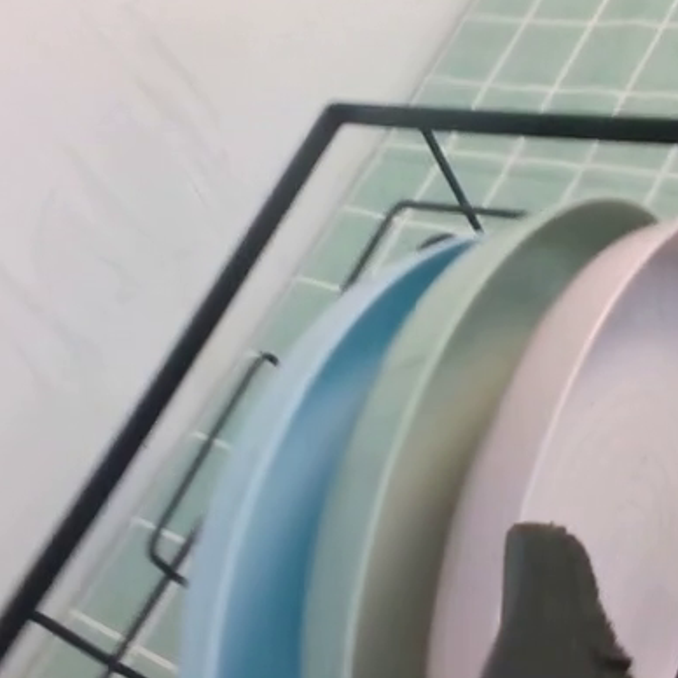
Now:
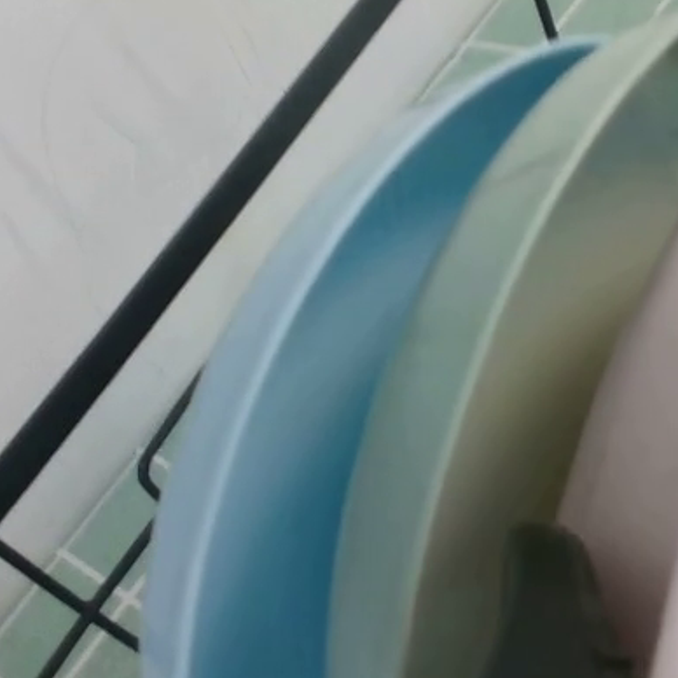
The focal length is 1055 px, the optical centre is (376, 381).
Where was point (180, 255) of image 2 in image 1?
[164, 380]
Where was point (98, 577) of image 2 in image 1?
[115, 635]
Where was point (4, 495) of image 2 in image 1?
[43, 582]
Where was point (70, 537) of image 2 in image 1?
[81, 602]
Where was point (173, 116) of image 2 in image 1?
[143, 240]
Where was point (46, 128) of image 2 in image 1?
[40, 266]
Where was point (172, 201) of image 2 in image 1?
[146, 309]
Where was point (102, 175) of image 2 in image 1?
[87, 297]
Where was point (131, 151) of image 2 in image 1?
[110, 273]
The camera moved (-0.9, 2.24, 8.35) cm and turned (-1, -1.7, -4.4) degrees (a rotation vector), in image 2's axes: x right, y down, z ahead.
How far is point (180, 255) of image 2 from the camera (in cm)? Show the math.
In image 1: (164, 380)
Lens distortion: small
Without the rotation = (164, 380) rotated by (1, 1.7, 4.4) degrees = (198, 347)
Disparity in y = 347 - 255 = 92 px
Pixels from centre = 347 - 381 = -34 px
Depth = (focal length · move down - pixels from centre · move ahead) / disparity = (1055 · 2.24 - (-34) · 8.35) / 92 = (2363.2 - (-283.9)) / 92 = 2647.1 / 92 = 28.8 cm
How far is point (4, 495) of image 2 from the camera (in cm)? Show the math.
In image 1: (43, 582)
Lens distortion: small
Without the rotation = (43, 582) rotated by (1, 1.7, 4.4) degrees = (65, 537)
Disparity in x = 65 - 4 = 61 px
Pixels from centre = 65 - 376 = -311 px
Depth = (focal length · move right - pixels from centre · move ahead) / disparity = (1055 · (-0.9) - (-311) · 8.35) / 61 = (-949.5 - (-2596.85)) / 61 = 1647.35 / 61 = 27.0 cm
